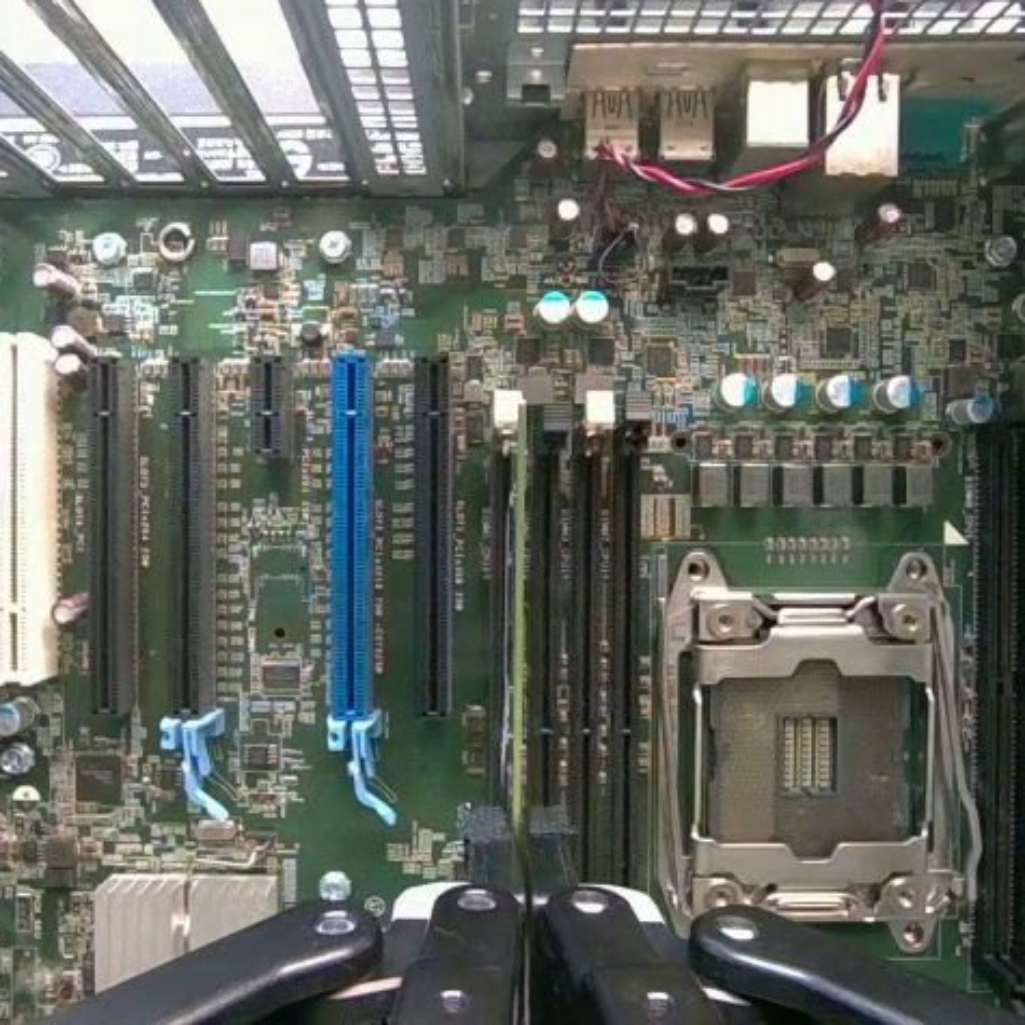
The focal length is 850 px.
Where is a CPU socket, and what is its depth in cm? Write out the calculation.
Pixel: (810, 745)
Edge pixels: (658, 749), (960, 752)
Span in the image = √((960 − 658)² + (752 − 749)²) = 302 px
Real span ≈ 7.8 cm
Depth = focal length × real span ÷ span in the image = 850 × 7.8 ÷ 302 = 22.0 cm
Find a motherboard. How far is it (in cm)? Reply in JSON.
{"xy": [264, 616], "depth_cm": 22.1}
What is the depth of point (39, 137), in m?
0.189
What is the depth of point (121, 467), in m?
0.214
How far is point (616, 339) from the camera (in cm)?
22.0
